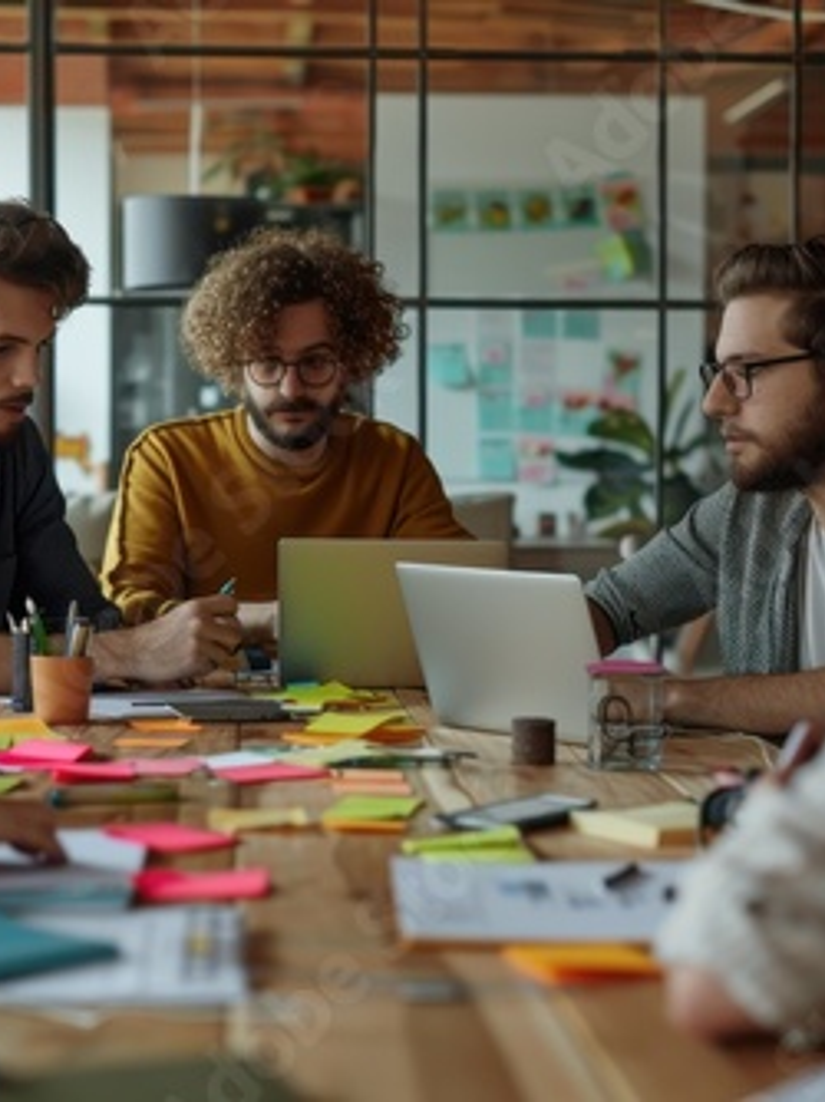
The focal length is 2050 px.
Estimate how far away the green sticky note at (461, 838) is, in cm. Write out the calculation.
Edges: (401, 845), (521, 836)
Physical size ~ 10.1 cm
Size in the image = sqrt((521 - 401)**2 + (845 - 836)**2) = 120 px
Depth = focal length * physical size / size in the image = 2050 * 10.1 / 120 = 172.5 cm
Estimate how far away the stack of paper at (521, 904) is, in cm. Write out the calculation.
Edges: (392, 897), (674, 901)
Physical size ~ 20.5 cm
Size in the image = sqrt((674 - 392)**2 + (901 - 897)**2) = 282 px
Depth = focal length * physical size / size in the image = 2050 * 20.5 / 282 = 149.0 cm
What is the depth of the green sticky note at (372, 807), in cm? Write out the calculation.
Edges: (328, 807), (420, 807)
Physical size ~ 8.5 cm
Size in the image = 420 - 328 = 92 px
Depth = focal length * physical size / size in the image = 2050 * 8.5 / 92 = 189.4 cm
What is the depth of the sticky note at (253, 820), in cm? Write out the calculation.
Edges: (206, 822), (313, 820)
Physical size ~ 9.6 cm
Size in the image = sqrt((313 - 206)**2 + (822 - 820)**2) = 107 px
Depth = focal length * physical size / size in the image = 2050 * 9.6 / 107 = 183.9 cm
